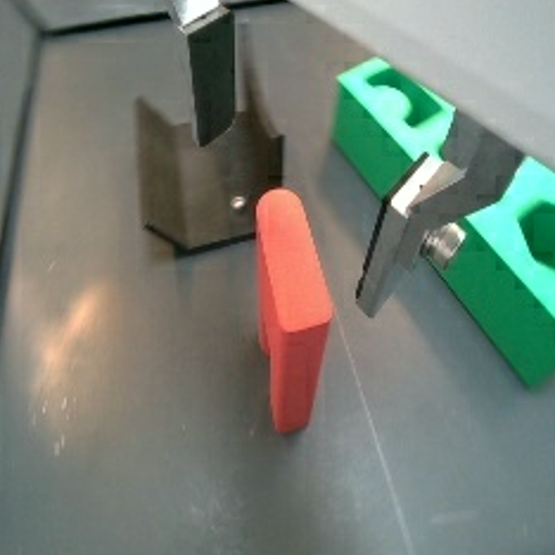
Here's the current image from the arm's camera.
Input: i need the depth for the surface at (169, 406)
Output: 9.6 in.
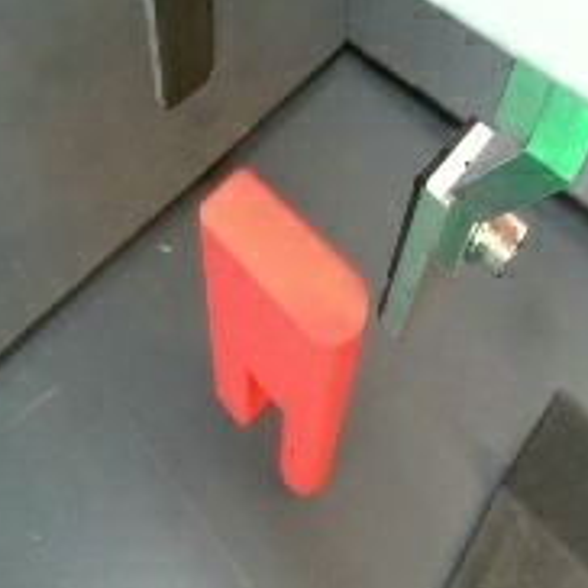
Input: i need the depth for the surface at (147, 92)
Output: 11.1 in.
